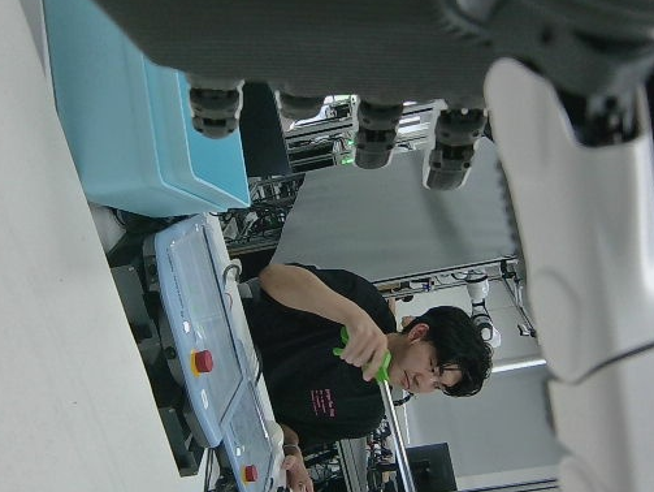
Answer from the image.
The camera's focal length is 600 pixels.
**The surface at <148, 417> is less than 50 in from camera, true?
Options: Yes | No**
Yes

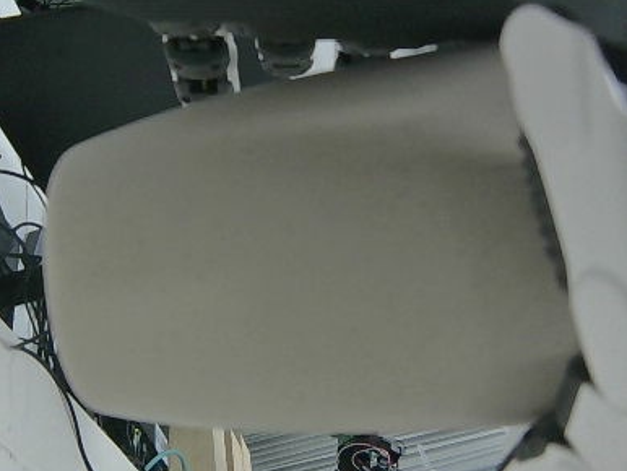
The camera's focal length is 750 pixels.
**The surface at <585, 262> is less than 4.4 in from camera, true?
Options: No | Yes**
Yes

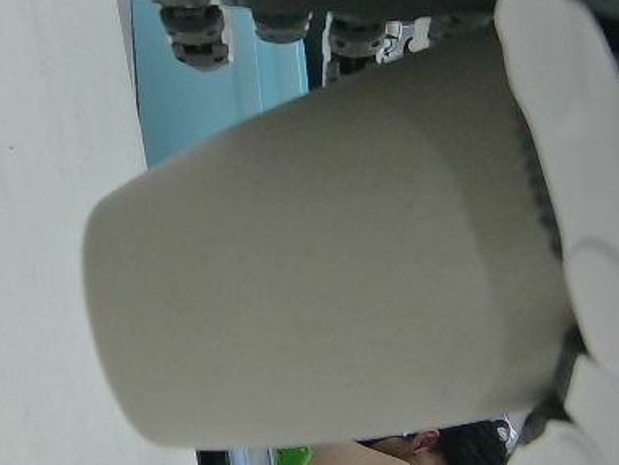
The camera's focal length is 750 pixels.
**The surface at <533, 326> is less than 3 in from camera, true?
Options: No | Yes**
No

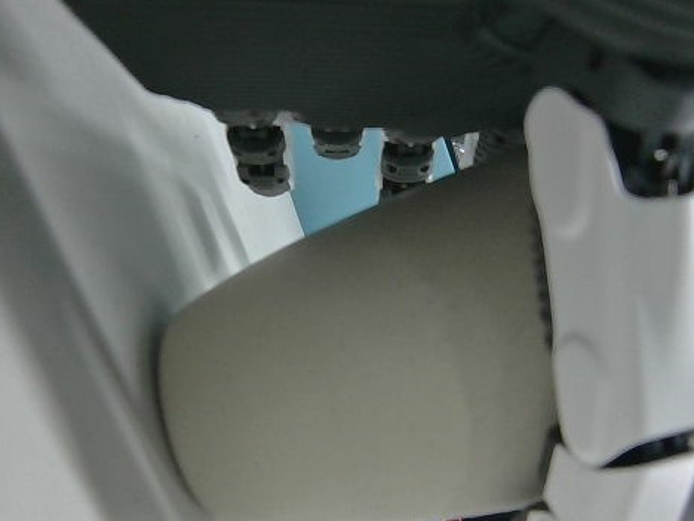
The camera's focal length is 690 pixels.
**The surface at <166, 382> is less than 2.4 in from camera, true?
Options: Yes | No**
No

